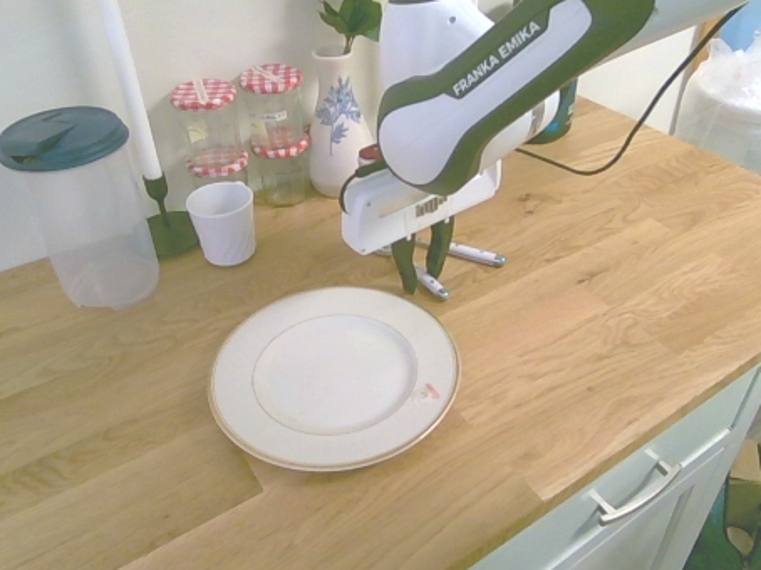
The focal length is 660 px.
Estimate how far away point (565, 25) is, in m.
0.409
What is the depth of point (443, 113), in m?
0.487
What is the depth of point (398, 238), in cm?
72.7
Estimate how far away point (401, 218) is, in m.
0.702
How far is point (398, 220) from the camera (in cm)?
70.1
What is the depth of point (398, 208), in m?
0.693
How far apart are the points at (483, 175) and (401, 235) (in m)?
0.120
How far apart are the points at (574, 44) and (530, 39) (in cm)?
2.9
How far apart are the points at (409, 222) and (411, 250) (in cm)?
4.9
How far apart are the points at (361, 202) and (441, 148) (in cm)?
17.5
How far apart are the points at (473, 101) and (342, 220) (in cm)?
25.9
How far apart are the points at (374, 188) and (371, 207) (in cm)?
1.9
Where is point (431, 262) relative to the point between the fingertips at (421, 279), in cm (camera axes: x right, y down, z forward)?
1.3, -2.1, 0.3
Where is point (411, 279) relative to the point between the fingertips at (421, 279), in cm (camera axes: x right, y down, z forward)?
-1.3, -0.1, -3.1
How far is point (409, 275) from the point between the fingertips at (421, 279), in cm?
3.9
